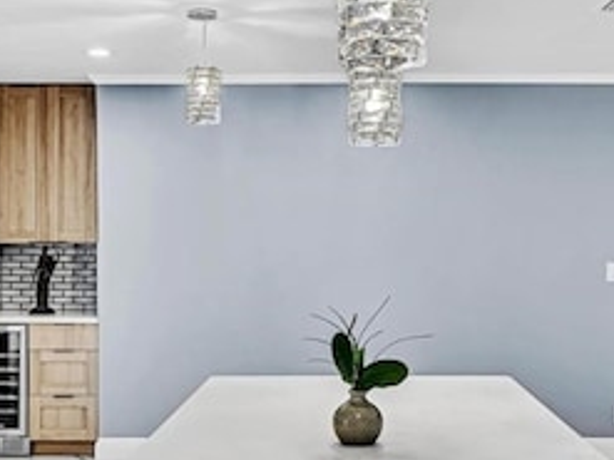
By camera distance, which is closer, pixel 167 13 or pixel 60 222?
pixel 167 13

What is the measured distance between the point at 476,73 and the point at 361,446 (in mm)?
4017

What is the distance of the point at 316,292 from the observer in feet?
20.5

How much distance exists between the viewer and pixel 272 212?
20.7 feet

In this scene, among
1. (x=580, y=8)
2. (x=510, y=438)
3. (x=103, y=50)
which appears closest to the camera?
(x=510, y=438)

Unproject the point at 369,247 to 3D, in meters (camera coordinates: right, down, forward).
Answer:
(0.38, 0.11, 6.24)

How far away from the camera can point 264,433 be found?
258cm

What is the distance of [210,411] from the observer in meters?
2.92

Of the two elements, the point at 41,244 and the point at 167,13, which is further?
the point at 41,244

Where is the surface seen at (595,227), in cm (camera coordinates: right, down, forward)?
(176, -2, 617)

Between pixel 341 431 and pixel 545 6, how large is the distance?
2594mm

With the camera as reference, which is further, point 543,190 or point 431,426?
point 543,190

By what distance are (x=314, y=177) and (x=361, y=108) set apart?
330 cm

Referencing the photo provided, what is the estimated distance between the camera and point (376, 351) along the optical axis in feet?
20.2

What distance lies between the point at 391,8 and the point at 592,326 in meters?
4.68

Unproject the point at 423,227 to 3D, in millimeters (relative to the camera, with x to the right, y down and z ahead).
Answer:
(713, -14, 6219)

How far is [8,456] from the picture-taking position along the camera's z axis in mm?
6552

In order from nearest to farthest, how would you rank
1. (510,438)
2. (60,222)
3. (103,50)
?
(510,438)
(103,50)
(60,222)

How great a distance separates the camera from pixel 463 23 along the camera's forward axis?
15.4 feet

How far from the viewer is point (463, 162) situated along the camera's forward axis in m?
6.22

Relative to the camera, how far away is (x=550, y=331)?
6.15 m

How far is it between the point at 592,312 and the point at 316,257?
5.62 ft

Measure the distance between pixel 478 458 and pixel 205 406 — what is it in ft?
3.35
